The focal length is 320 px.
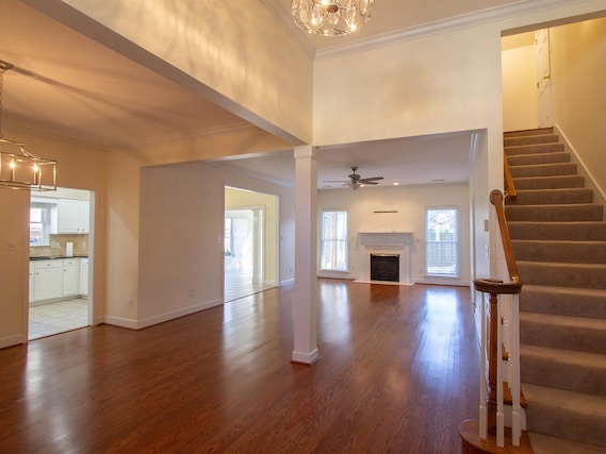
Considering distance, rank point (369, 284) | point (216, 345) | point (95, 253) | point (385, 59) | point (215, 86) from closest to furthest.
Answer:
point (215, 86) < point (385, 59) < point (216, 345) < point (95, 253) < point (369, 284)

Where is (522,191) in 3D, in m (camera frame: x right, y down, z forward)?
(2.56, -0.41, 3.62)

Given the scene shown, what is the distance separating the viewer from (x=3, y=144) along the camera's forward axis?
4.03m

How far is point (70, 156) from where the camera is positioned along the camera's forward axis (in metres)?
4.69

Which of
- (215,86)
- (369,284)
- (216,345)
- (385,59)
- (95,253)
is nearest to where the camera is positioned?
(215,86)

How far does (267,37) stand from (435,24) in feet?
4.98

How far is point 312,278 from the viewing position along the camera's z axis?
347cm

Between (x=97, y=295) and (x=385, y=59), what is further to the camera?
(x=97, y=295)

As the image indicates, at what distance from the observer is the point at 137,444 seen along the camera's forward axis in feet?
7.12

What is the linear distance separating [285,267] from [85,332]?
466 cm

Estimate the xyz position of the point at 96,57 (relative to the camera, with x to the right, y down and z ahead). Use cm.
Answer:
(-154, -126, 246)

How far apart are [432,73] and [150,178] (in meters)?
4.12

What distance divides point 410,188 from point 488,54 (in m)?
6.09

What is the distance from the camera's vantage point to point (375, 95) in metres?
3.13

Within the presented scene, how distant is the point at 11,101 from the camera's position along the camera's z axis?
3.33 meters

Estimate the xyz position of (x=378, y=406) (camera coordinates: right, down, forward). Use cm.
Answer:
(62, 146, 257)

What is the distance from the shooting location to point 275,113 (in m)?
2.75

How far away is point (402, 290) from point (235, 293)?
3.83 metres

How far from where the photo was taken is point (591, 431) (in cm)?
177

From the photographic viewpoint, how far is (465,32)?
2.78 metres

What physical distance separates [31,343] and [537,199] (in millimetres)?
6405

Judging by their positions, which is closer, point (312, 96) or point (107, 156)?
point (312, 96)

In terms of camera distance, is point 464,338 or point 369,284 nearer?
point 464,338
